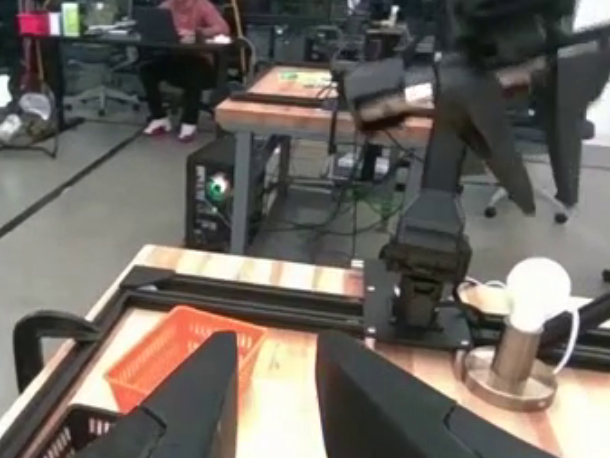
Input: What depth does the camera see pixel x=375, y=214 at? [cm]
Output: 300.2 cm.
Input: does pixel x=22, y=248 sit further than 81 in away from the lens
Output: Yes.
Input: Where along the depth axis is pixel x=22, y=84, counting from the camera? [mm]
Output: 4319 mm.
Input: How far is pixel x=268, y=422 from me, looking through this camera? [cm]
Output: 57.2 cm.
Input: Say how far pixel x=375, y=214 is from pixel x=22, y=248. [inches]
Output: 69.4 in.
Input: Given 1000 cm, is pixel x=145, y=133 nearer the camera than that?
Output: Yes.
